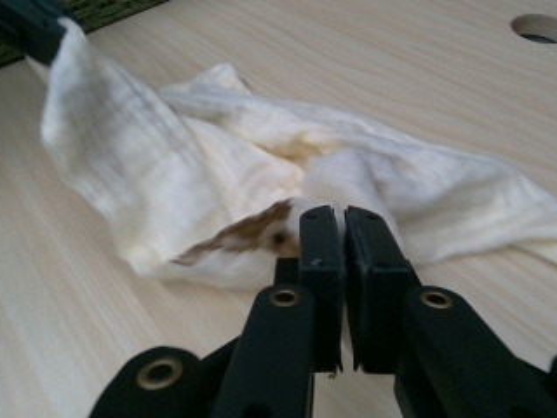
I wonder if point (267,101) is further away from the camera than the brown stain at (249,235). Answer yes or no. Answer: yes
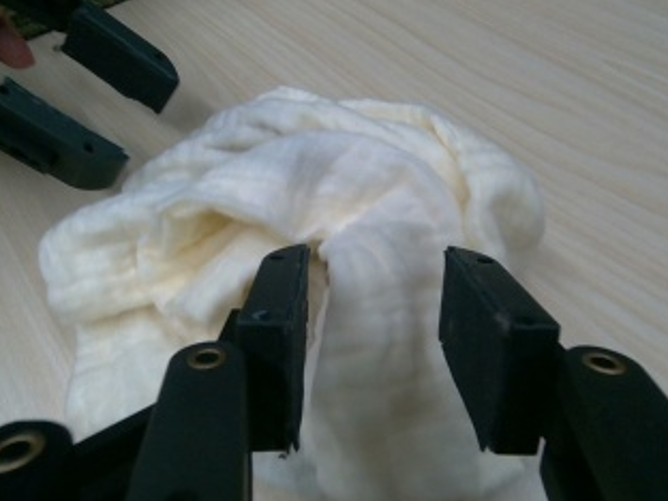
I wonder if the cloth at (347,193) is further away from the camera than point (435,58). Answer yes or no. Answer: no
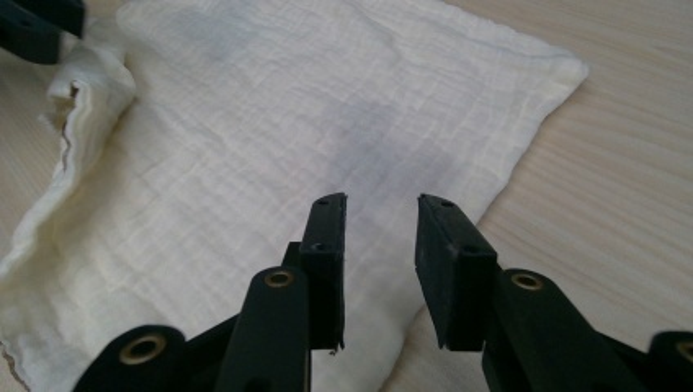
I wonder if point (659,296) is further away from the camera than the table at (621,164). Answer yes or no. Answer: no
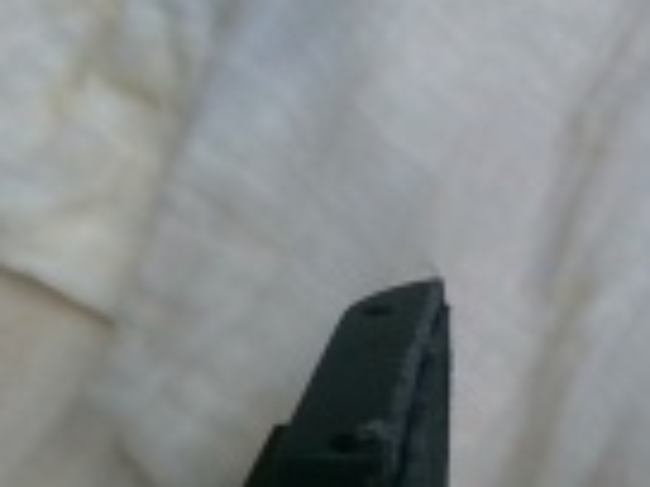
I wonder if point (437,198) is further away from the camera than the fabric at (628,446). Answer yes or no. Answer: yes
